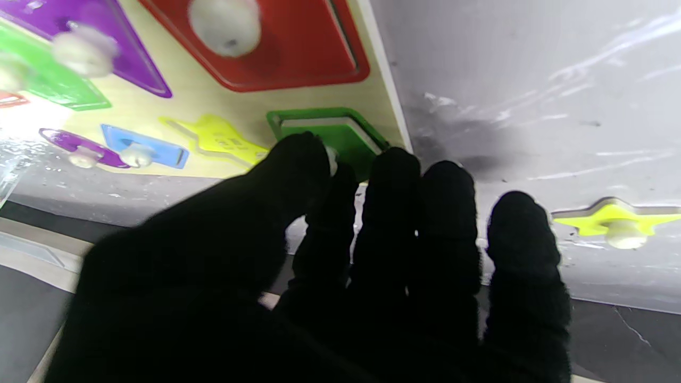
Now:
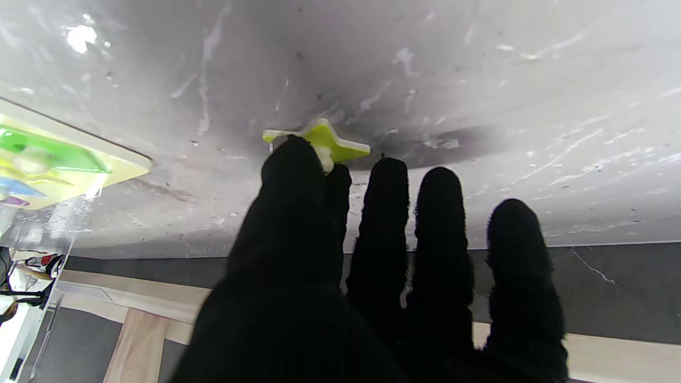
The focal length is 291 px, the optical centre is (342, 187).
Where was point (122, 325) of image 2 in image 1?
hidden
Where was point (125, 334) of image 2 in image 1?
hidden
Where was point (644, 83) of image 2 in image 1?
out of view
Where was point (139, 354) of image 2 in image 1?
hidden
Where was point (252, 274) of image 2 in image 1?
on the gripper
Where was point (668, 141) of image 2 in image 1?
out of view
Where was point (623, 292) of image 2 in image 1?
[653, 353]
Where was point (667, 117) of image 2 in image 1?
out of view
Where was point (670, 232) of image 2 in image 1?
out of view
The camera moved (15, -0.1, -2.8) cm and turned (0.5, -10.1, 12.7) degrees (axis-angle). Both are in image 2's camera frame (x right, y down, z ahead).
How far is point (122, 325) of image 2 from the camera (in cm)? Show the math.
Match in image 1: hidden, so can't triangulate
Depth by eye ≈ 64.4 cm
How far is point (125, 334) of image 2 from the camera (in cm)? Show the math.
Match in image 1: hidden, so can't triangulate
Depth by eye ≈ 63.0 cm
